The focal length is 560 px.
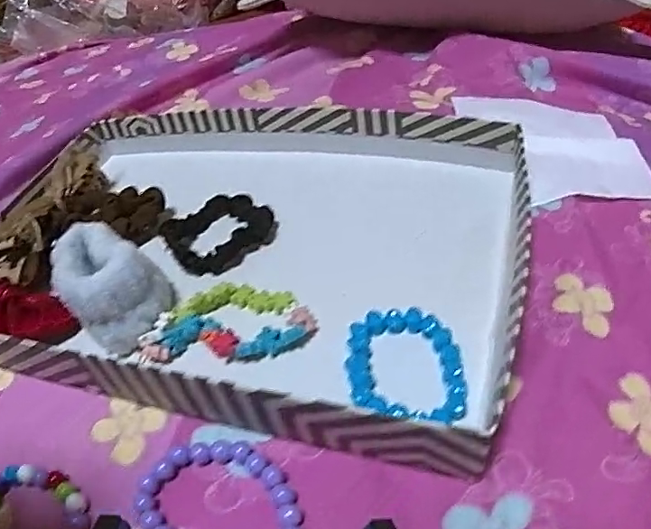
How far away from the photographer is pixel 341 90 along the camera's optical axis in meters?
0.478

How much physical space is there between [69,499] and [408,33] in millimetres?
555

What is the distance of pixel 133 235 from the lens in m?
0.334

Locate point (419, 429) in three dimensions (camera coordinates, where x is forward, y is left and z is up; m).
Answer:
(0.184, -0.034, -0.056)

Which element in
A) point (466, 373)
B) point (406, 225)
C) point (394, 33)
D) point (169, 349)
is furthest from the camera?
point (394, 33)

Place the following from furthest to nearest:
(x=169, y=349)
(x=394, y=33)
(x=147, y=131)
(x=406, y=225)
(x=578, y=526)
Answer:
(x=394, y=33) > (x=147, y=131) > (x=406, y=225) > (x=169, y=349) > (x=578, y=526)

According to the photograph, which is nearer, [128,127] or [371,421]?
[371,421]

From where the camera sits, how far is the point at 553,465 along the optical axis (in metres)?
0.200

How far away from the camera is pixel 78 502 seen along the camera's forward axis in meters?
0.203

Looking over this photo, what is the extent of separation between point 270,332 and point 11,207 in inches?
9.11

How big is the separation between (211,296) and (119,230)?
93 millimetres

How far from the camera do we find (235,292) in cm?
28.7

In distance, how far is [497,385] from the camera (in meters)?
0.210

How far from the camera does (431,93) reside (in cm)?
46.2

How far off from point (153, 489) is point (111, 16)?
89.9 centimetres

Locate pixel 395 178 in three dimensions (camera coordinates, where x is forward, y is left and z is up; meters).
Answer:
(0.358, -0.046, 0.057)

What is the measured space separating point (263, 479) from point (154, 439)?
59mm

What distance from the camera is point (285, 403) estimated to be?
0.199 meters

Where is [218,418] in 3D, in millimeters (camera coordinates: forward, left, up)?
(227, 45, -66)

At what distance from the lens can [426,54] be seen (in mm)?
536

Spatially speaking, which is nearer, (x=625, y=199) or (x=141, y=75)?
(x=625, y=199)

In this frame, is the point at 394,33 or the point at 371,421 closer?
the point at 371,421

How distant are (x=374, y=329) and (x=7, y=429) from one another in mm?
196
